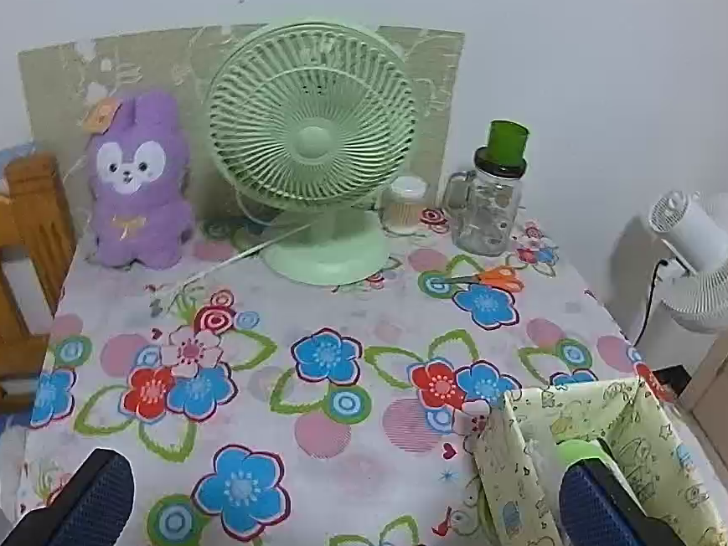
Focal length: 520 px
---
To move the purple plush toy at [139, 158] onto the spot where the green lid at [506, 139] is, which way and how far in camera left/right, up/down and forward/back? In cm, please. 46.0 right, then 3.2 up, then 3.2 forward
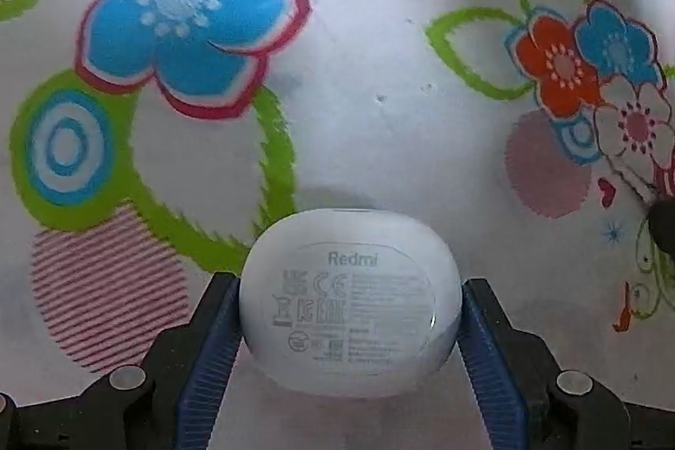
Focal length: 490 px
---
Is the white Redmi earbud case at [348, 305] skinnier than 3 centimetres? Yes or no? no
